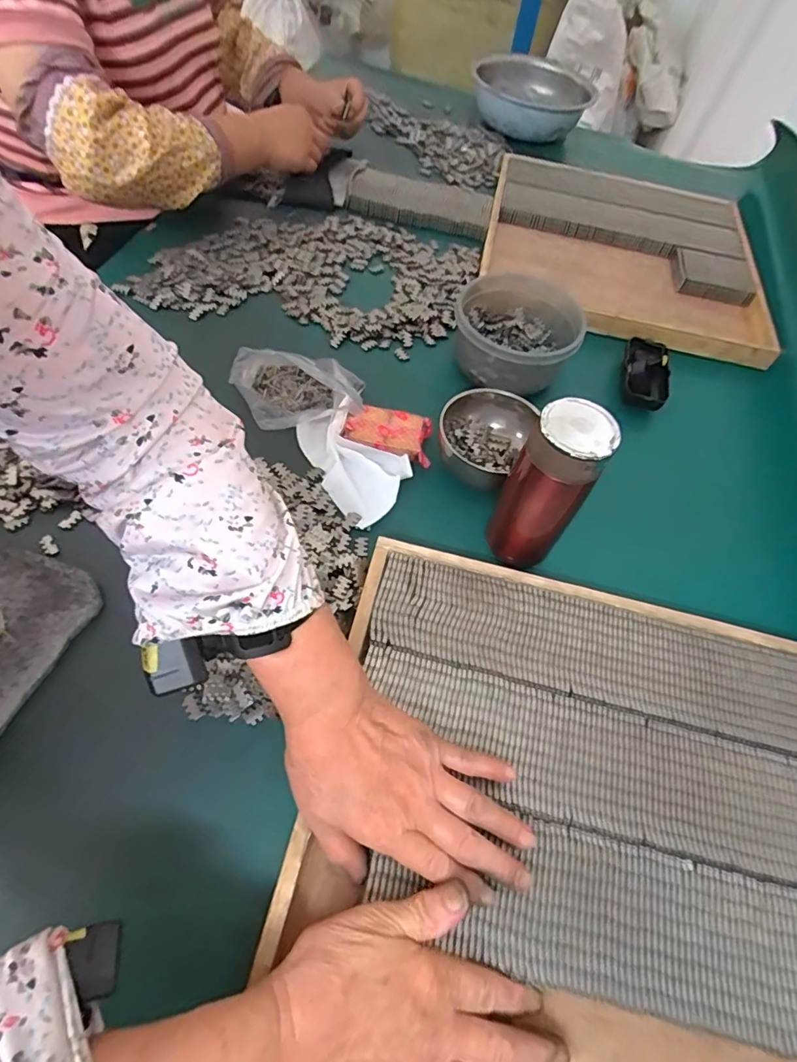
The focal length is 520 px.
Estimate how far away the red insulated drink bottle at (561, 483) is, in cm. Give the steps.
Edges: (595, 402), (508, 566)
Real span ≈ 15.2 cm
Span in pixels = √((595 - 508)² + (566 - 402)²) = 186 px
Distance from the camera = focal length · real span / span in pixels = 520 · 15.2 / 186 = 42.5 cm
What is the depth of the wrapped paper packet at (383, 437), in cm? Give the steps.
Edges: (342, 430), (429, 462)
Real span ≈ 9.8 cm
Span in pixels = √((429 - 342)² + (462 - 430)²) = 93 px
Distance from the camera = focal length · real span / span in pixels = 520 · 9.8 / 93 = 54.8 cm
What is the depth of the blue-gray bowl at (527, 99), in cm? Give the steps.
Edges: (474, 94), (596, 94)
Real span ≈ 24.2 cm
Span in pixels = 596 - 474 = 122 px
Distance from the camera = focal length · real span / span in pixels = 520 · 24.2 / 122 = 103.1 cm
